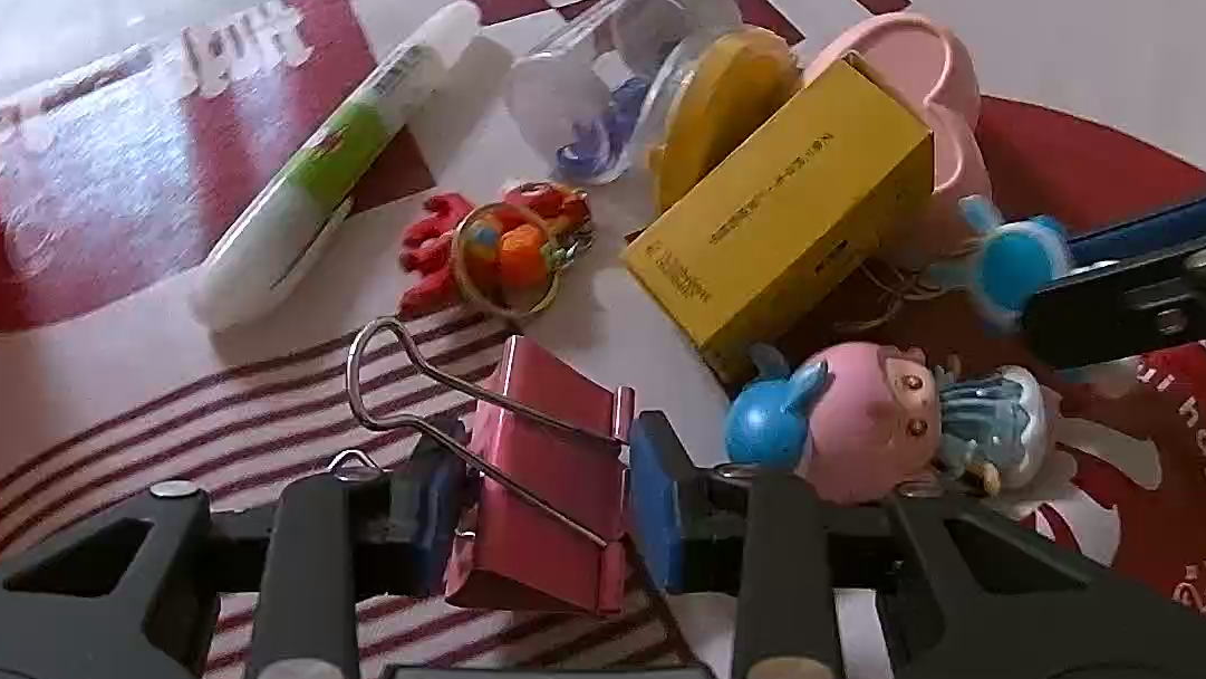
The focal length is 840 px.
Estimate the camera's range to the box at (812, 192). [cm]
about 16.9cm
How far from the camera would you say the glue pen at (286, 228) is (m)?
about 0.210m
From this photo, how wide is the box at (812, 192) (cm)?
about 3.7cm
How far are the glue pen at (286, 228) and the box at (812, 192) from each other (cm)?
about 13.0cm
